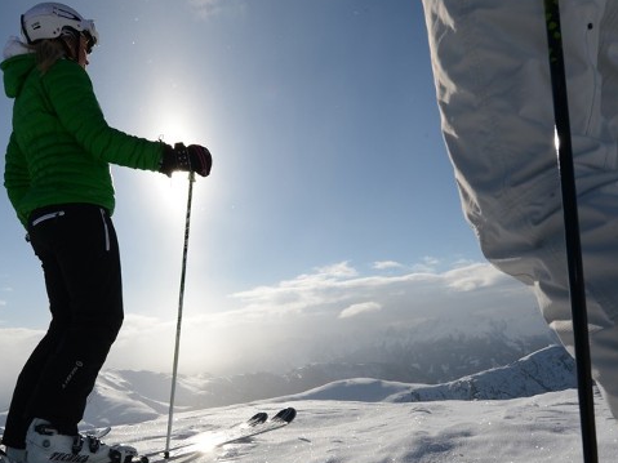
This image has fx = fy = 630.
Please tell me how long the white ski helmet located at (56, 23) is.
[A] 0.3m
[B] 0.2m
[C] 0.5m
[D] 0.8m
A
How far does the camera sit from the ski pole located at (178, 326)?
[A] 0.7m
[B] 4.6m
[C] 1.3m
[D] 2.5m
D
